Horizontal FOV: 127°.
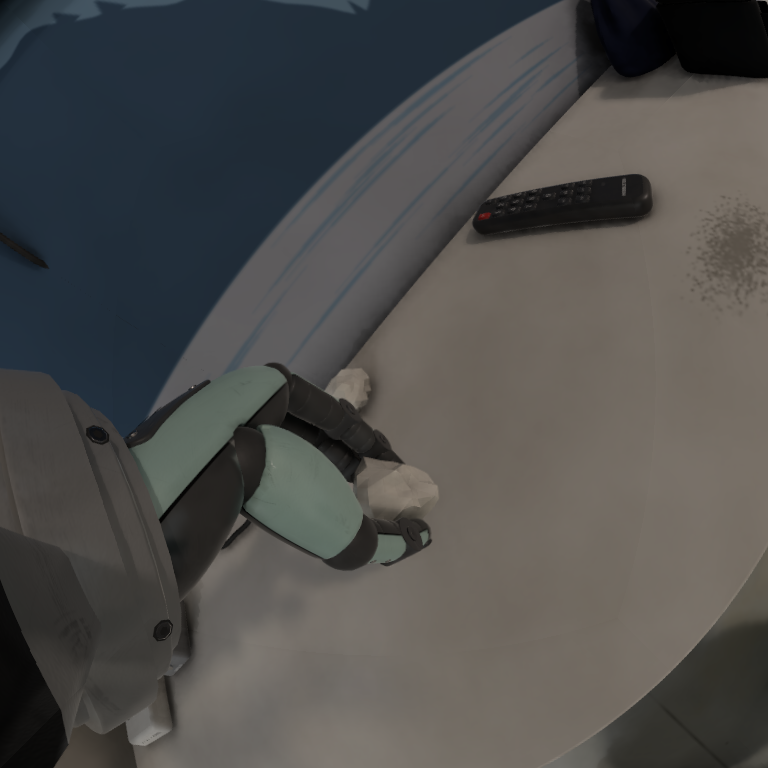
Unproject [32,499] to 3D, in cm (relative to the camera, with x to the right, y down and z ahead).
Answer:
(-3.8, 1.2, 2.2)

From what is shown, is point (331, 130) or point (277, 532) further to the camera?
point (331, 130)

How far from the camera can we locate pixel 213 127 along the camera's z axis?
0.21 metres

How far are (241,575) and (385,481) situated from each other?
0.27m

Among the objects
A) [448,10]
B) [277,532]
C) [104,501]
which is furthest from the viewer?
[448,10]

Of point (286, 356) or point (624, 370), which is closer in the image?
point (624, 370)

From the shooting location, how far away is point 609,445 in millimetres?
148

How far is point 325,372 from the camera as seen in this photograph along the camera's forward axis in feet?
1.19

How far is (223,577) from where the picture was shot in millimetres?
316

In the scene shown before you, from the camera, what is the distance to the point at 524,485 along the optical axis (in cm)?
17.1

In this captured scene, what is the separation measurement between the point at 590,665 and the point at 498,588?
0.212ft

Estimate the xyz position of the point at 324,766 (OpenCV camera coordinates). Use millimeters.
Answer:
(-41, 264, 130)

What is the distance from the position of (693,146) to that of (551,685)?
413mm

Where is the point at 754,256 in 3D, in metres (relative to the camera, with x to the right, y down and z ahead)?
(0.228, -0.079, 0.113)

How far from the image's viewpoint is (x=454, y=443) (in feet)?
0.71

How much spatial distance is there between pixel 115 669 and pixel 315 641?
23.6 centimetres

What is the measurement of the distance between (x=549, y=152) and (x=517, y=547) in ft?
1.31

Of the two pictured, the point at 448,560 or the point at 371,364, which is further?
the point at 371,364

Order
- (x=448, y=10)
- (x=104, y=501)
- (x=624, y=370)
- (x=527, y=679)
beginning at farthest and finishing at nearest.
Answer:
(x=448, y=10) → (x=624, y=370) → (x=527, y=679) → (x=104, y=501)

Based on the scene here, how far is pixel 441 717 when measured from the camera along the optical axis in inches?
4.78

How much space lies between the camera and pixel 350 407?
0.15 meters

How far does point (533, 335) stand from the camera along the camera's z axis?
0.21 m

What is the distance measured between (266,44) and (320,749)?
56.3cm
